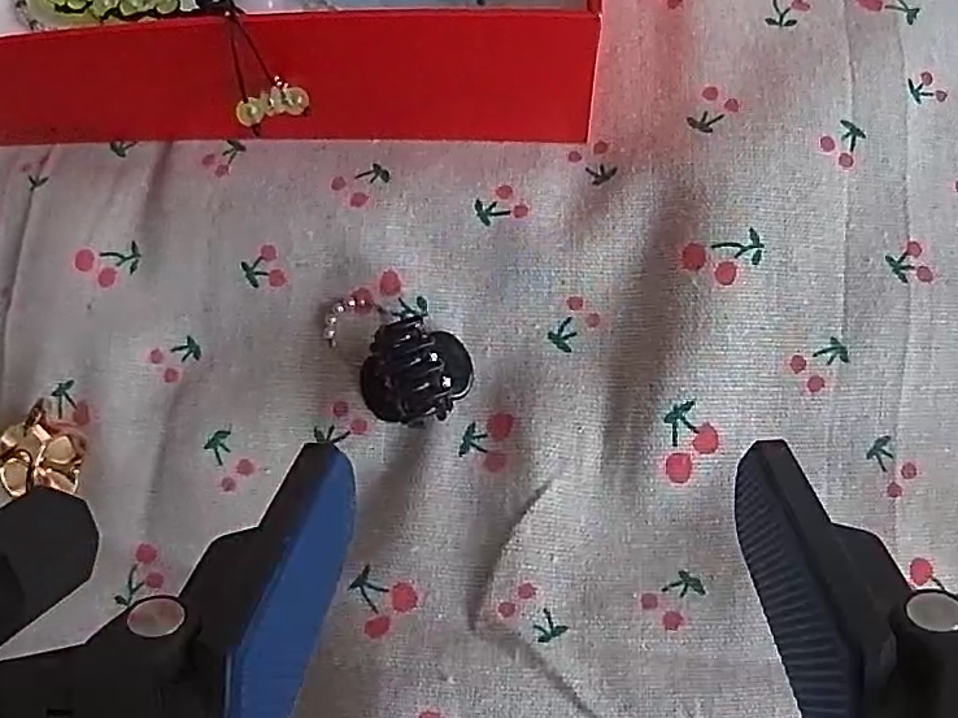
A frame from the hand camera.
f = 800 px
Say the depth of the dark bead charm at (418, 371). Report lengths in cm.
16.8 cm, roughly.
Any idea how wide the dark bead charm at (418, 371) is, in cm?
Best guess: 2.3 cm.
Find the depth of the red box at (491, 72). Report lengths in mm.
It's roughly 163 mm from the lens.
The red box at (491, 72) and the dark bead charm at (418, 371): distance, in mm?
Approximately 65 mm.
